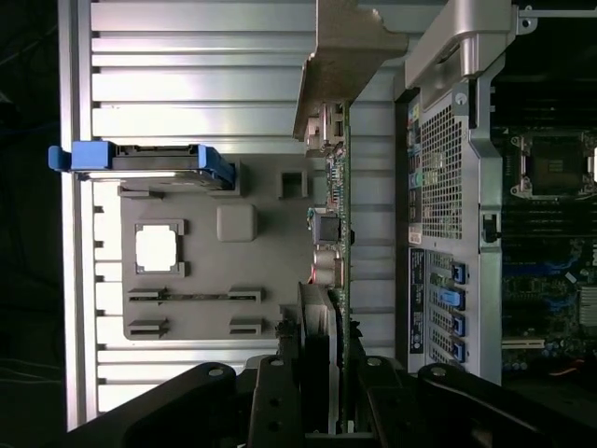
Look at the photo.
Q1. Where in the image do you see a long silver metal bracket, and how far from the camera (in inches)?
A1. (346,57), 4.1 inches

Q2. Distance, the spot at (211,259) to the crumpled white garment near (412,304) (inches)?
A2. I can't tell, because I don't see any crumpled white garment.

